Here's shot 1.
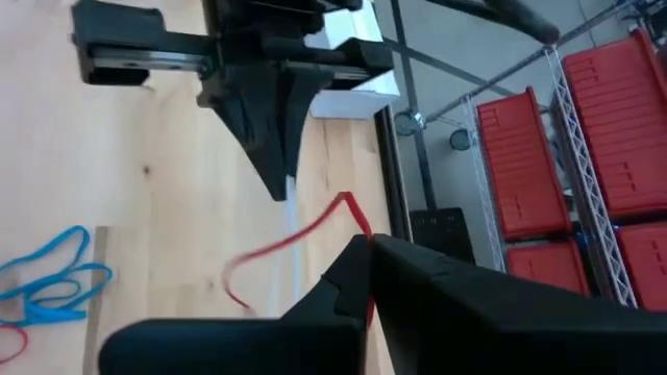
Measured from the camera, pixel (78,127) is 32.0cm away.
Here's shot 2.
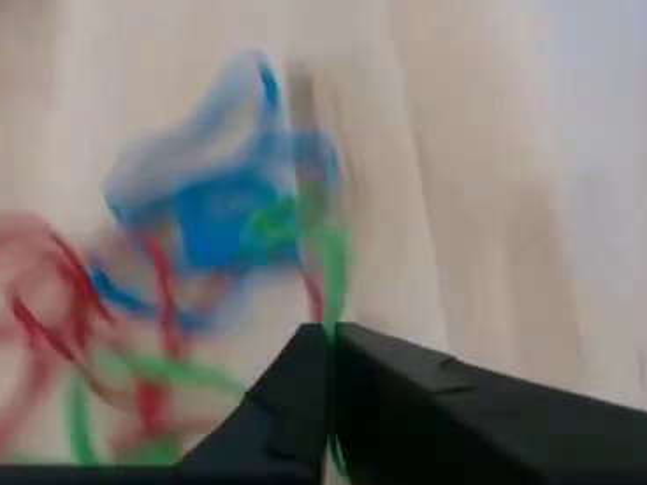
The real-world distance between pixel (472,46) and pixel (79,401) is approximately 19.4cm.
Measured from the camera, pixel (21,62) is 22.2cm away.
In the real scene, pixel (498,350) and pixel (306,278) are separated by 6.6cm, point to point.
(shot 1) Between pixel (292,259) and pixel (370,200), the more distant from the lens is pixel (370,200).
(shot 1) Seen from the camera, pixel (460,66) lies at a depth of 220.6cm.
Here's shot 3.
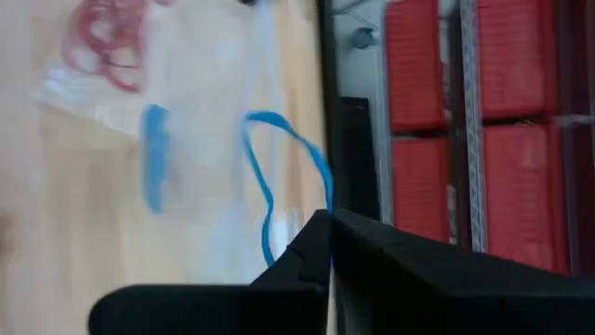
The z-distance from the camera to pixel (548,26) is 96.2cm.
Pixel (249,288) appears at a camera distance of 3.6cm.
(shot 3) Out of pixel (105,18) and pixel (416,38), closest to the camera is pixel (105,18).
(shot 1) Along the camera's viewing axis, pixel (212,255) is 35.2cm out.
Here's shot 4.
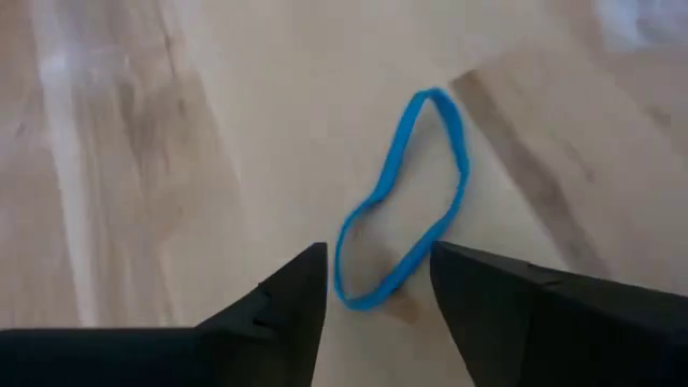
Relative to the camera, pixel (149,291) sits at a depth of 13.9cm.
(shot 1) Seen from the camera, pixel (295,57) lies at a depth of 19.8cm.
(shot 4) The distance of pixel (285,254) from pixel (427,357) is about 5.8cm.
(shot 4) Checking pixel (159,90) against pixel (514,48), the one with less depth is pixel (514,48).
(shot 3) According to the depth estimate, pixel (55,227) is 21.2cm from the camera.
